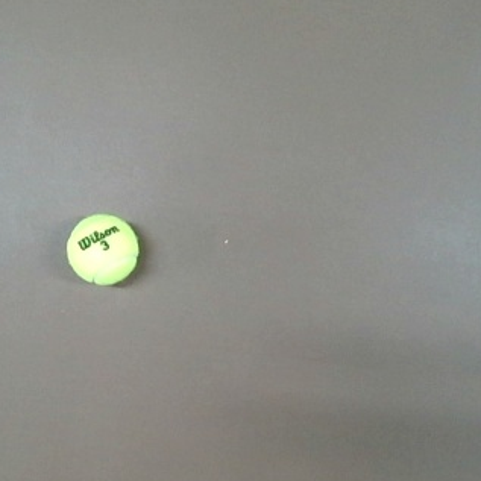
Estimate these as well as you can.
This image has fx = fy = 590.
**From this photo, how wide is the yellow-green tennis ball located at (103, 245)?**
6.8cm.

